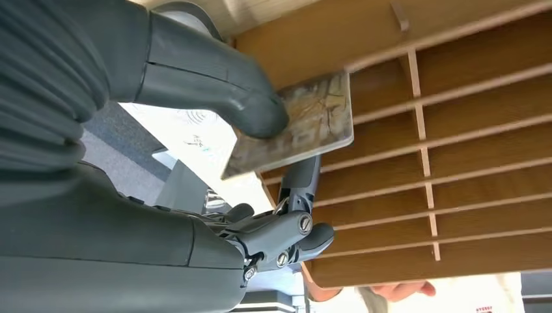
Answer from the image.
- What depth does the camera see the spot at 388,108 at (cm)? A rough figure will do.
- I'd estimate 14 cm.
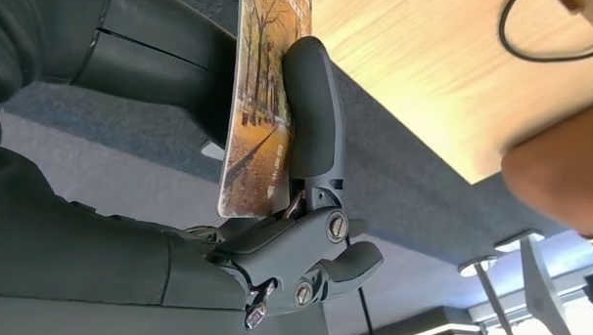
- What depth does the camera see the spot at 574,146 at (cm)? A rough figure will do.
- I'd estimate 44 cm.
